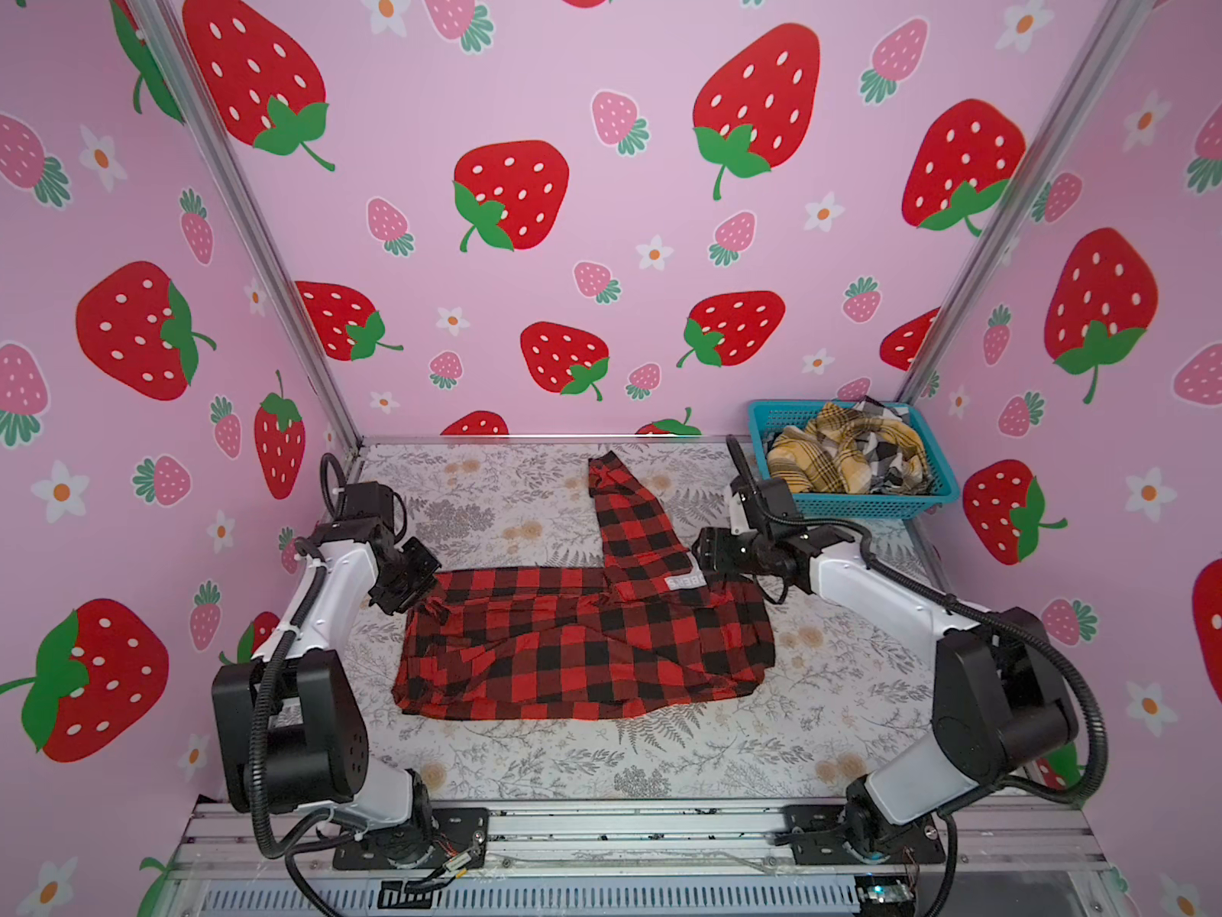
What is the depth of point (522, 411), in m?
1.217
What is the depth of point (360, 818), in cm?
55.9
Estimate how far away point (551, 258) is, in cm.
94.9
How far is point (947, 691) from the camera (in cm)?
47.4
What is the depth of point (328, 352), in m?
1.097
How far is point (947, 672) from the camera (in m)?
0.468
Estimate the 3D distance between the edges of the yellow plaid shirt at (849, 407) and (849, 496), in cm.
21.4
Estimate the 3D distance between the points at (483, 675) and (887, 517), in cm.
80.9
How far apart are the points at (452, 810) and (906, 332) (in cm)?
115.0
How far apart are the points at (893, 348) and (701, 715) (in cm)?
79.3
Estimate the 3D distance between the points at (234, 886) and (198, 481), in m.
0.534
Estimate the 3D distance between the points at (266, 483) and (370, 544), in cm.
45.6
